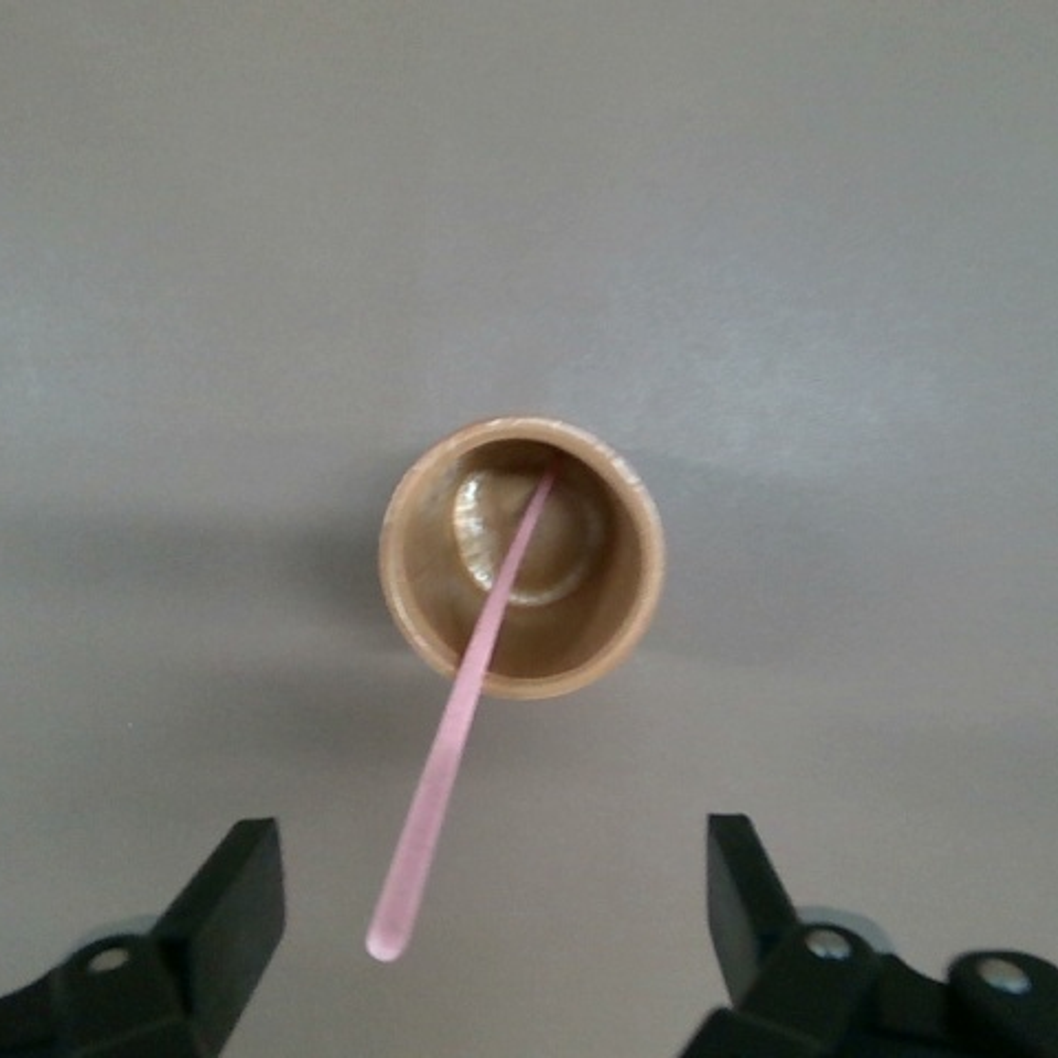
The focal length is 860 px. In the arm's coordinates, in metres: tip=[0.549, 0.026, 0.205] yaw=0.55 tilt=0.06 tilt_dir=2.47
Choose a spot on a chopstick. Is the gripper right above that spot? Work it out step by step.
Chopstick: at (466, 708)
Going straight down, the gripper lands at: (529, 639)
Offset right in the image ≈ -0.011 m
Offset up in the image ≈ 0.013 m, after correcting for the viewing angle (in raw pixels, the point is below the landing spot)
Image right, in the arm's axes = (cos(yaw), sin(yaw)) = (cos(0.55), sin(0.55)) = (0.853, 0.523)
Image up, in the arm's axes = (-sin(yaw), cos(yaw)) = (-0.523, 0.853)
Move = offset right × image right + offset up × image up = -0.011 × (0.853, 0.523) + 0.013 × (-0.523, 0.853) = (-0.016, 0.005) m
Goal = tip + move = (0.549, 0.026) + (-0.016, 0.005) = (0.533, 0.031) m
Length of the move = √((-0.016)² + 0.005²) = 0.017 m
Lined up (within 0.02 m)? 0.017 < 0.02, so yes
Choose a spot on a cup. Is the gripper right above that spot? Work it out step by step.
Cup: at (635, 591)
Going straight down, the gripper lands at: (529, 639)
Offset right in the image ≈ 0.036 m
Offset up in the image ≈ 0.037 m
Image right, in the arm's axes = (cos(yaw), sin(yaw)) = (cos(0.55), sin(0.55)) = (0.853, 0.523)
Image up, in the arm's axes = (-sin(yaw), cos(yaw)) = (-0.523, 0.853)
Move = offset right × image right + offset up × image up = 0.036 × (0.853, 0.523) + 0.037 × (-0.523, 0.853) = (0.011, 0.050) m
Goal = tip + move = (0.549, 0.026) + (0.011, 0.050) = (0.560, 0.076) m
Length of the move = √(0.011² + 0.050²) = 0.051 m
Lined up (within 0.02 m)? 0.051 ≥ 0.02, so no
